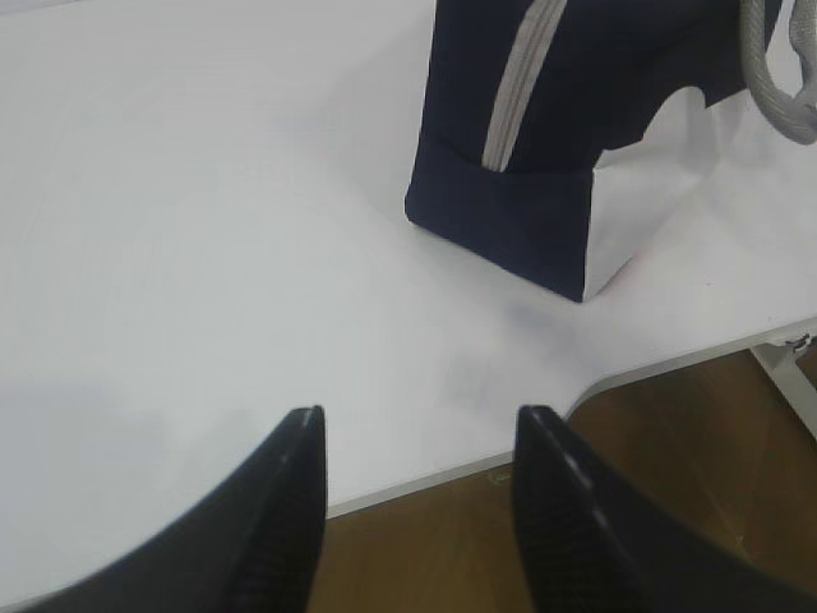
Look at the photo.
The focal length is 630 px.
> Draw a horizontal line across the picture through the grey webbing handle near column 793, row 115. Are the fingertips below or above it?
below
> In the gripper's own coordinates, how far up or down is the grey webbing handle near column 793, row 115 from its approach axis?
up 3.8cm
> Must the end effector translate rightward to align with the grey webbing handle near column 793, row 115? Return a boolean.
true
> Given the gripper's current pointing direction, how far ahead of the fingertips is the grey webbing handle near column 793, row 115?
22.6cm
